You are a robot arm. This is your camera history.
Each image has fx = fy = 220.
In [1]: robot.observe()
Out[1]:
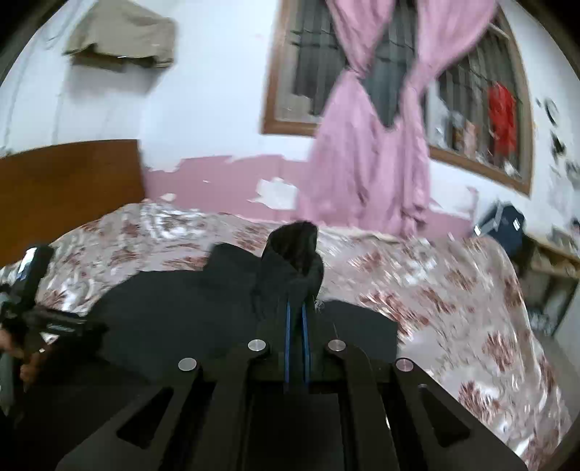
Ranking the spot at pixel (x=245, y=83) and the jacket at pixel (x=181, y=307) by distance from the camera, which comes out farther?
The spot at pixel (x=245, y=83).
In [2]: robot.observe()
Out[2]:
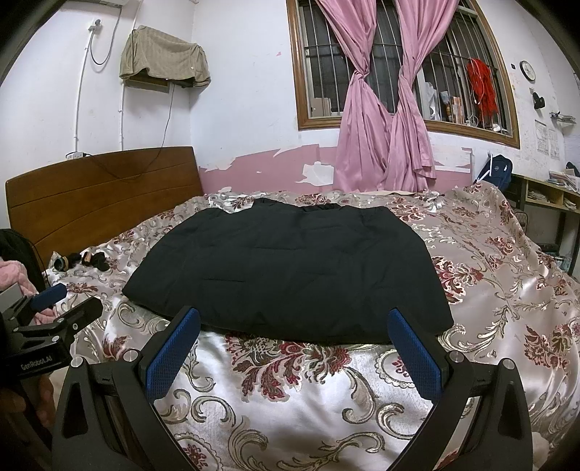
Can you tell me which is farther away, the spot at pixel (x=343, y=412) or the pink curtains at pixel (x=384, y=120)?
The pink curtains at pixel (x=384, y=120).
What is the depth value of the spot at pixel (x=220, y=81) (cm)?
Approx. 132.1 centimetres.
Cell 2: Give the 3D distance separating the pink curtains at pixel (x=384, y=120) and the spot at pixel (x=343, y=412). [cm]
Approx. 146.7 centimetres.
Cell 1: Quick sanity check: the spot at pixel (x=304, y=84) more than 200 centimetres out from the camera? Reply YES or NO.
NO.
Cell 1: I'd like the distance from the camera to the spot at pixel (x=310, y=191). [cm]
Approx. 106.6 centimetres.
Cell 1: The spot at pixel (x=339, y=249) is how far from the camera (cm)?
Approx. 81.1 centimetres.
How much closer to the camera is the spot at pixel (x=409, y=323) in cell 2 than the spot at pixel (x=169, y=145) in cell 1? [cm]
104.6 centimetres.
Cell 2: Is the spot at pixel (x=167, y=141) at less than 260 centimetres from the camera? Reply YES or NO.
YES.
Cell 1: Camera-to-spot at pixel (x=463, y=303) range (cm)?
Approx. 56.6 centimetres.
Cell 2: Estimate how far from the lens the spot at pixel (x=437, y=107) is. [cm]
Approx. 106.7 centimetres.
